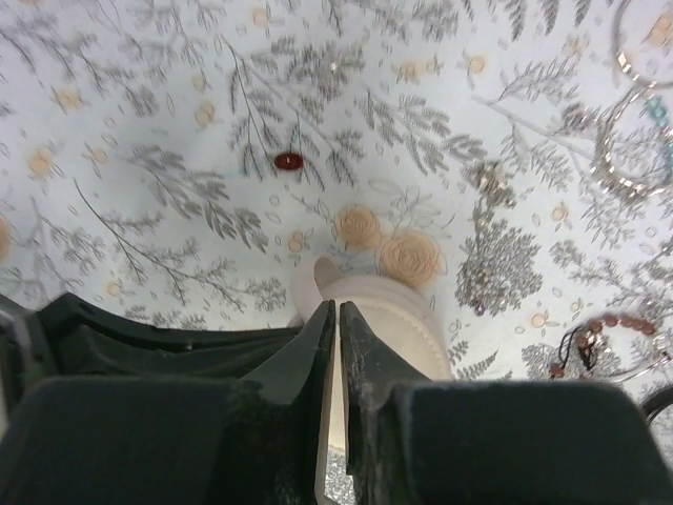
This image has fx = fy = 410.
What depth does the camera see the spot at (98, 166) at (cm)?
26.8

What's the depth to the spot at (270, 176) (cm)?
26.5

how far the spot at (270, 176) from the spot at (505, 49)
Use cm.
16.3

Seen from the camera, which is farther off, the spot at (62, 87) or the spot at (374, 303)?
spot at (62, 87)

Tell me how far it is between the spot at (12, 139) and the spot at (62, 87). Use cm.
4.9

